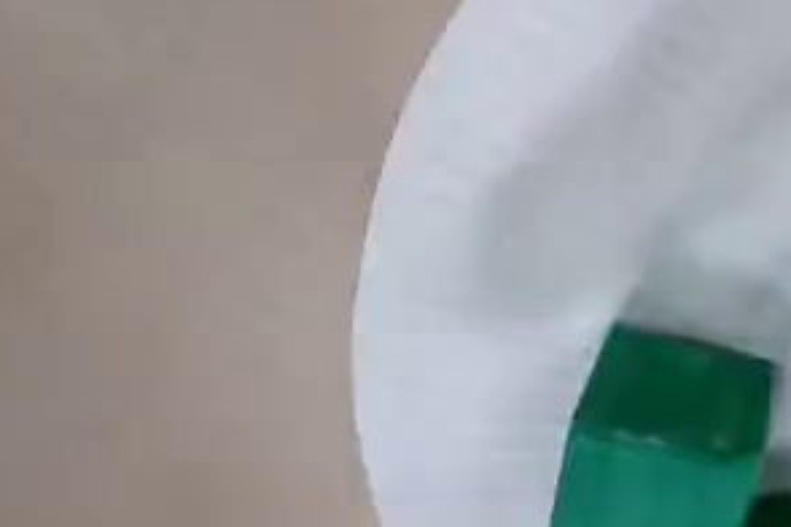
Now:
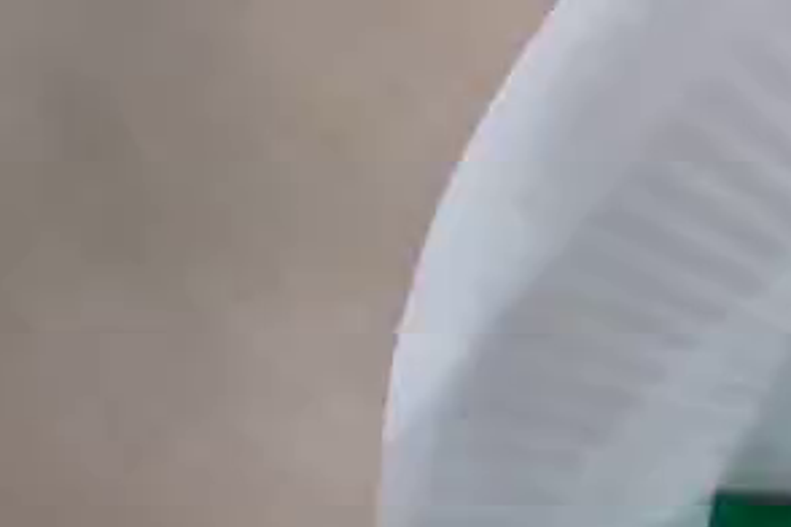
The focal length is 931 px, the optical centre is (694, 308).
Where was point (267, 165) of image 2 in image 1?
[291, 74]
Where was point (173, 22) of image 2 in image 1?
out of view
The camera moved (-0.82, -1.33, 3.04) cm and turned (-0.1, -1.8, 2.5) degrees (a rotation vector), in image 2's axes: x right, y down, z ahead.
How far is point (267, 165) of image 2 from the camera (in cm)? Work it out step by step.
Same point in image 1: (291, 74)
Lens distortion: small
Corrected for the turn = (291, 74) rotated by (0.1, 1.8, -2.5) degrees = (315, 92)
Shift in y = 92 − 165 = -73 px
Pixels from centre = 92 − 308 = -216 px
Depth = (focal length × move down − pixels from centre × move ahead) ÷ shift = (931 × (-1.33) − (-216) × 3.04) ÷ (-73) = (-1238.23 − (-656.64)) ÷ (-73) = -581.59 ÷ (-73) = 8.0 cm
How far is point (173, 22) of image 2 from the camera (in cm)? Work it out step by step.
Same point in image 1: out of view, so can't triangulate
Depth by eye ≈ 7.6 cm
